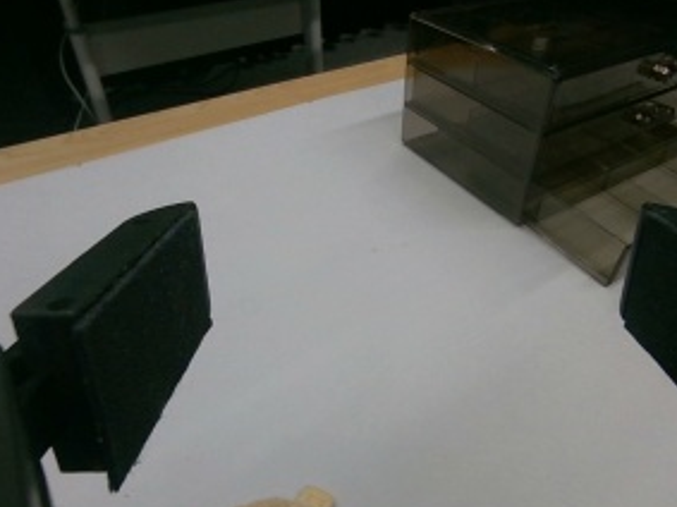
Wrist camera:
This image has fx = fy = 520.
<question>Does the point at x=355, y=402 fall at a range of less than 20 inches from the camera?</question>
<answer>yes</answer>
<question>From where this photo was taken, how far away is the drawers near x=592, y=99? Roughly is fine.</question>
<answer>Its depth is about 12 inches.</answer>
<question>Estimate, in the real 3D scene, the distance from the drawers near x=592, y=99 to the point at x=415, y=419. Roughly is fine.</question>
<answer>Looks like 9 inches.</answer>
<question>Can you tell how far the point at x=527, y=288 is from the camera? Roughly is fine.</question>
<answer>Maybe 12 inches.</answer>
<question>Looking at this photo, what's the depth of the point at x=206, y=245? Roughly is fine.</question>
<answer>That's 13 inches.</answer>
<question>Tell me how far into the scene the point at x=415, y=419 sits, measured from the camera. Roughly is fine.</question>
<answer>Close to 9 inches.</answer>
<question>What's the distance from my viewpoint to the point at x=450, y=465? Roughly is fine.</question>
<answer>I'd say 9 inches.</answer>
